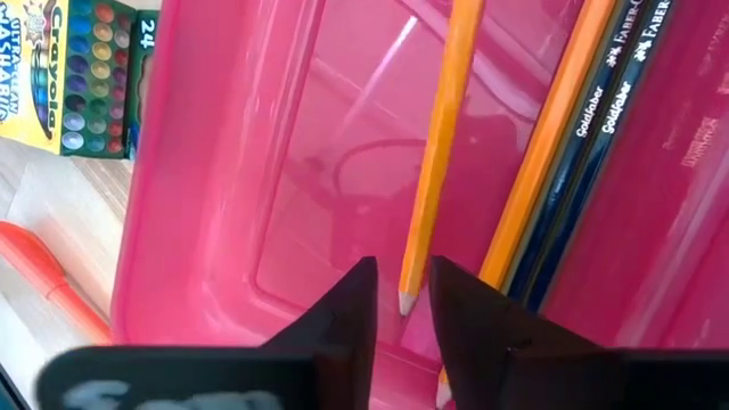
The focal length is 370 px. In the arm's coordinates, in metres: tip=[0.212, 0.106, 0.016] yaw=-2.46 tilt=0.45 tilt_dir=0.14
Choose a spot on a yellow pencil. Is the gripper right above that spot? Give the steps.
Yellow pencil: at (424, 203)
Spot straight below the gripper: (402, 268)
Offset right in the image ≈ 0.008 m
Offset up in the image ≈ 0.021 m
Image right, in the arm's axes = (cos(yaw), sin(yaw)) = (cos(-2.46), sin(-2.46)) = (-0.777, -0.630)
Image up, in the arm's axes = (-sin(yaw), cos(yaw)) = (0.630, -0.777)
Move = offset right × image right + offset up × image up = 0.008 × (-0.777, -0.630) + 0.021 × (0.630, -0.777) = (0.007, -0.021) m
Goal = tip + move = (0.212, 0.106) + (0.007, -0.021) = (0.219, 0.085) m
Distance to move = √(0.007² + (-0.021)²) = 0.022 m
Lined up (within 0.02 m)? 0.022 ≥ 0.02, so no
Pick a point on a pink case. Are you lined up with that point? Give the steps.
Pink case: at (287, 117)
Spot straight below the gripper: (402, 268)
Offset right in the image ≈ -0.055 m
Offset up in the image ≈ 0.048 m
Image right, in the arm's axes = (cos(yaw), sin(yaw)) = (cos(-2.46), sin(-2.46)) = (-0.777, -0.630)
Image up, in the arm's axes = (-sin(yaw), cos(yaw)) = (0.630, -0.777)
Move = offset right × image right + offset up × image up = -0.055 × (-0.777, -0.630) + 0.048 × (0.630, -0.777) = (0.073, -0.003) m
Goal = tip + move = (0.212, 0.106) + (0.073, -0.003) = (0.285, 0.103) m
Distance to move = √(0.073² + (-0.003)²) = 0.073 m
Lined up (within 0.02 m)? 0.073 ≥ 0.02, so no
